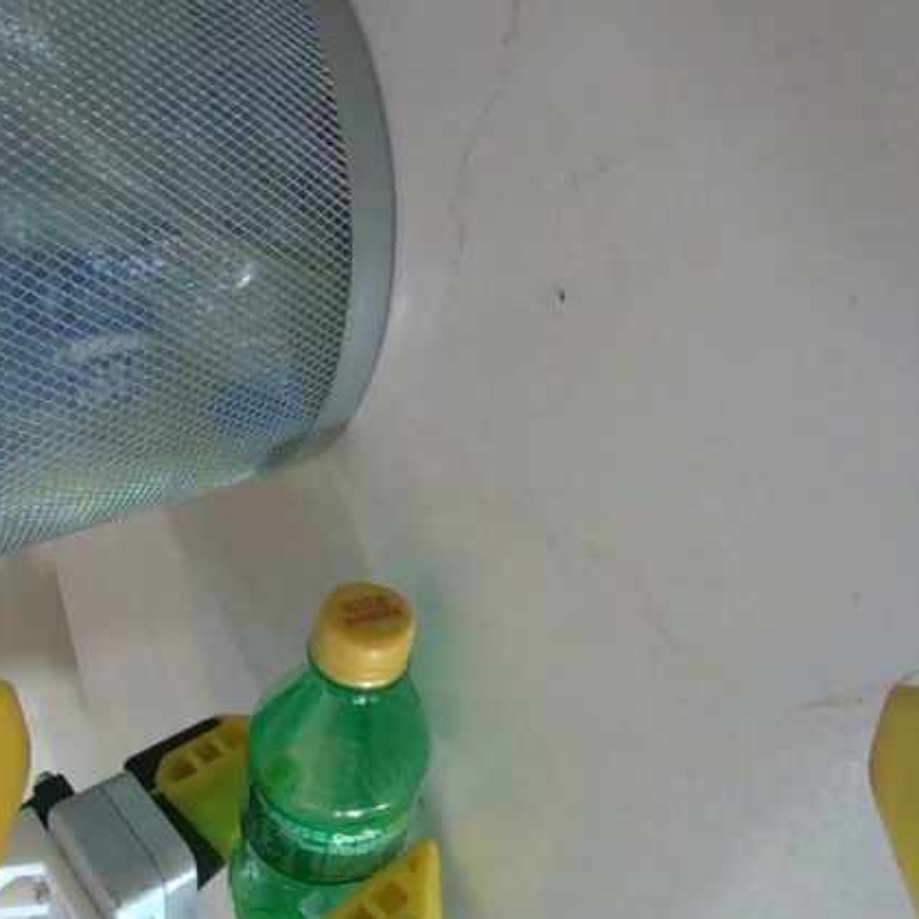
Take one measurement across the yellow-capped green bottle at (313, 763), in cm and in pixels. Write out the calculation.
True size ≈ 5.6 cm
Edge pixels: (248, 754), (424, 779)
Size in pixels = √((424 - 248)² + (779 - 754)²) = 178 px
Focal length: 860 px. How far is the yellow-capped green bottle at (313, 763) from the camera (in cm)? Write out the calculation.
Depth = focal length · true size / size in pixels = 860 · 5.6 / 178 = 27.1 cm
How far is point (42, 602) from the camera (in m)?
0.72
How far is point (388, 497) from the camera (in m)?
0.30
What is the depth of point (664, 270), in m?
0.20
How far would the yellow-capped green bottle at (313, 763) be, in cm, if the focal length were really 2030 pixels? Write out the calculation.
Depth = focal length · true size / size in pixels = 2030 · 5.6 / 178 = 63.9 cm
